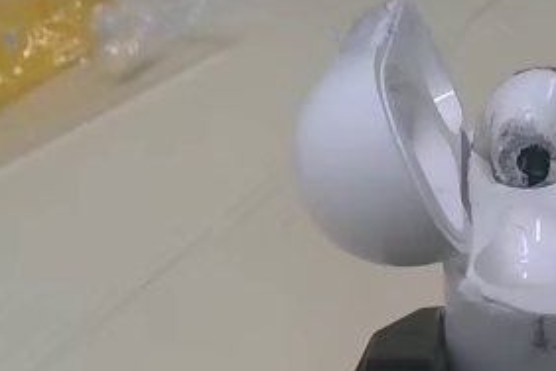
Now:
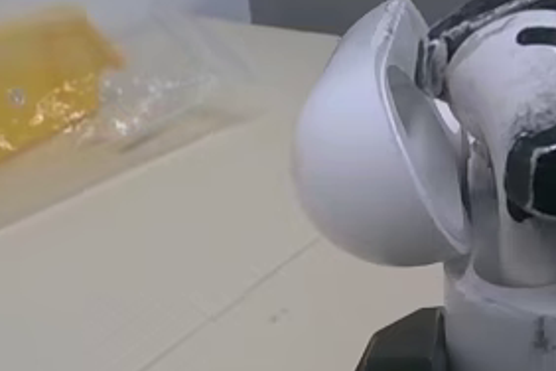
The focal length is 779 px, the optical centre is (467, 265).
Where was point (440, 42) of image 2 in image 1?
moved
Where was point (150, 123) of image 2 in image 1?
[145, 50]
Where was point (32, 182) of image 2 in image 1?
[32, 116]
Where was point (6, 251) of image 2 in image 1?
[13, 182]
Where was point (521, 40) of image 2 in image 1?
moved
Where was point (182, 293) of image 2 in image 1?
[187, 205]
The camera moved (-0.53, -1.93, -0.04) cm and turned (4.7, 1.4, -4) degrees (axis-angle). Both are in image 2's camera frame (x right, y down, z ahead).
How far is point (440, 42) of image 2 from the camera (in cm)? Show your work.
Same point in image 1: it moved, so can't triangulate
Depth by eye ≈ 8.2 cm
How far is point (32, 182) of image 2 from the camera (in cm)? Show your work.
Same point in image 1: (32, 116)
Lens distortion: too large to triangulate
Depth by eye ≈ 44.9 cm
